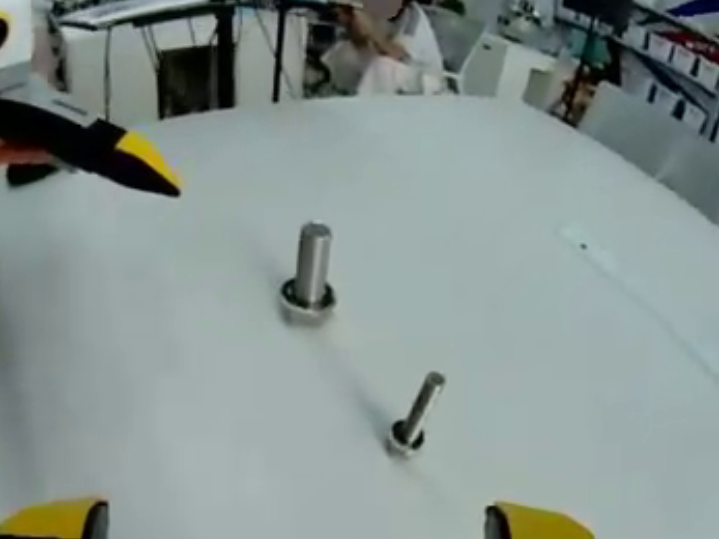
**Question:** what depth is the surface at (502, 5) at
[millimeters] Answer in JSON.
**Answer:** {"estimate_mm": 3578}

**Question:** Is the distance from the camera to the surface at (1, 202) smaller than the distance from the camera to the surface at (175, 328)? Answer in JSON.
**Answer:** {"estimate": false}

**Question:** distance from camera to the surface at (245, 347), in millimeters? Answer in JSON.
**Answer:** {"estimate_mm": 261}

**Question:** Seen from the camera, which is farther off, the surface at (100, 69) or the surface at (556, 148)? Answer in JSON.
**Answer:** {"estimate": "surface at (100, 69)"}

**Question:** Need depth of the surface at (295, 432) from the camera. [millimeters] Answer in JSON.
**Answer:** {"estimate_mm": 222}

